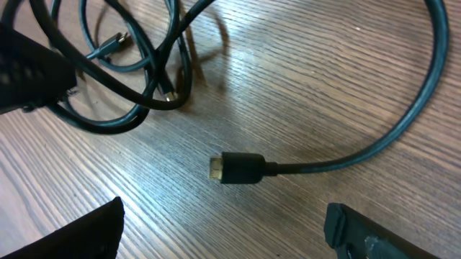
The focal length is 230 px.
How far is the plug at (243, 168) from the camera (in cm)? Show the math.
Actual span ≈ 1.5 cm
Opposite edges: (243, 153), (243, 183)
Span in the image = 183 - 153 = 30 px
Distance from the camera = focal length × actual span / span in the image = 230 × 1.5 / 30 = 11.5 cm
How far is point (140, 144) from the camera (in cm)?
19.4
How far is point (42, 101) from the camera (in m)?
0.11
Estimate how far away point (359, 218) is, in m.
0.08
